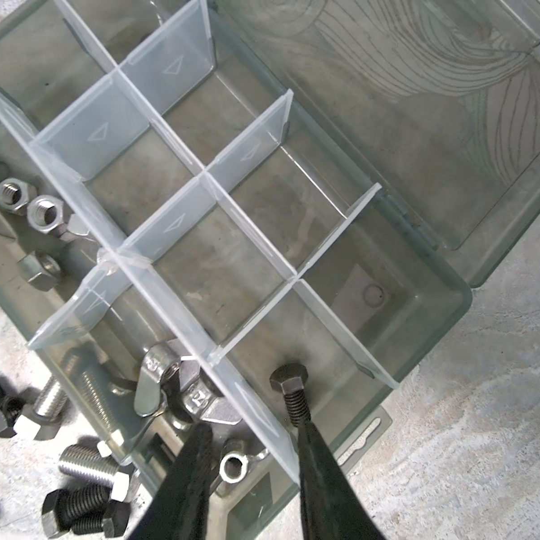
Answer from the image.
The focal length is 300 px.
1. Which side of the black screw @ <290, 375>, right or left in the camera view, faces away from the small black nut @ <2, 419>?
Right
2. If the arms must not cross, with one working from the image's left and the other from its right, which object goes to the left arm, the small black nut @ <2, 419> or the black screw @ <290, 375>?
The small black nut
